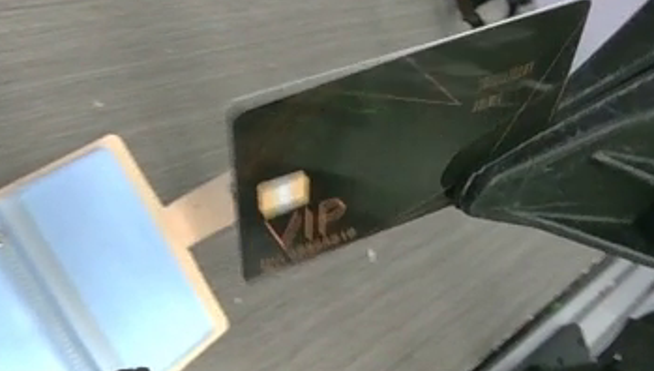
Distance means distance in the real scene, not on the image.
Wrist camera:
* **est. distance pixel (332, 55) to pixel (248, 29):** 2.7 in
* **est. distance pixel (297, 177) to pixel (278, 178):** 0.2 in
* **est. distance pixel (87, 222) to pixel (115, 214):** 0.6 in
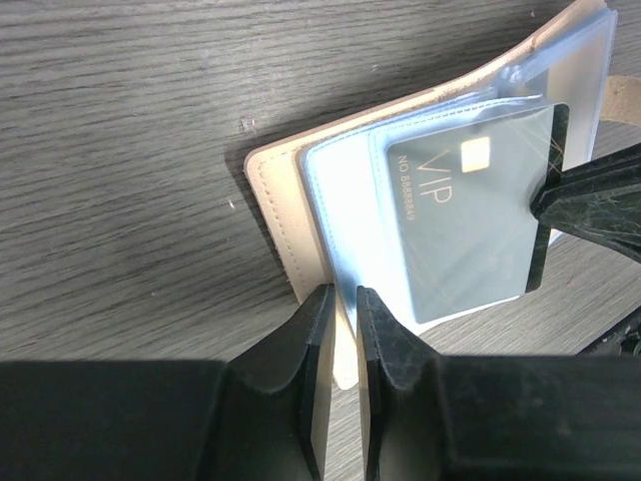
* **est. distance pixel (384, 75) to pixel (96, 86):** 3.2 in
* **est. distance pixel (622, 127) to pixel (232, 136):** 8.5 in
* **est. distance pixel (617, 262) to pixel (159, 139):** 11.4 in
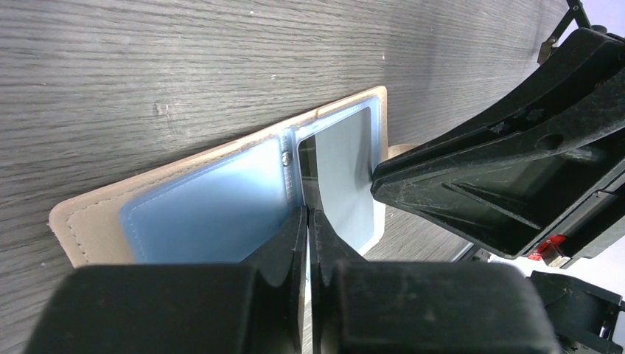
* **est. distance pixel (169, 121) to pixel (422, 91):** 6.8 in
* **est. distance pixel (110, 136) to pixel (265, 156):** 2.1 in
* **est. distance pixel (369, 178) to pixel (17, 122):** 5.9 in
